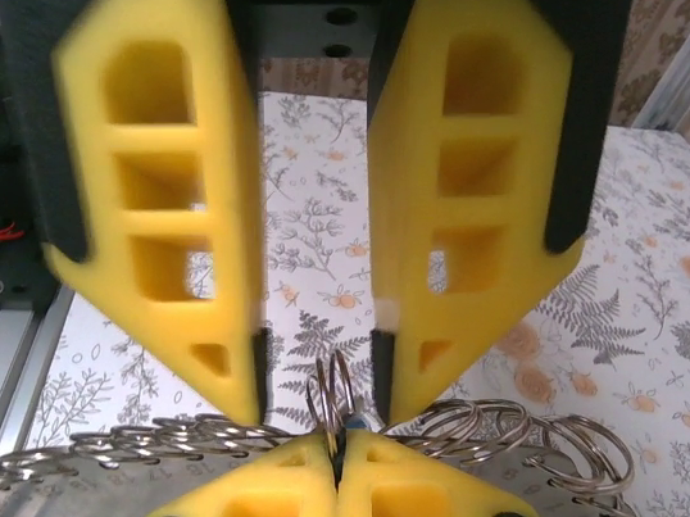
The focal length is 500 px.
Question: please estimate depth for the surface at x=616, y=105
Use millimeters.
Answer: I'd estimate 763 millimeters.

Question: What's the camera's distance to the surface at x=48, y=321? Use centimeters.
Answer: Somewhere near 32.4 centimeters.

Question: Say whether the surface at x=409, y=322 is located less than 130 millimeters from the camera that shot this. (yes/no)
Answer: Yes

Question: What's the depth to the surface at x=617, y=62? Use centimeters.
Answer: About 6.4 centimeters from the camera.

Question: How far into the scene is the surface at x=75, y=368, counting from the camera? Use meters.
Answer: The surface at x=75, y=368 sits about 0.302 meters away.

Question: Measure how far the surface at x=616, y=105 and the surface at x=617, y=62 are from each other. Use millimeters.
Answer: Straight line: 818 millimeters.

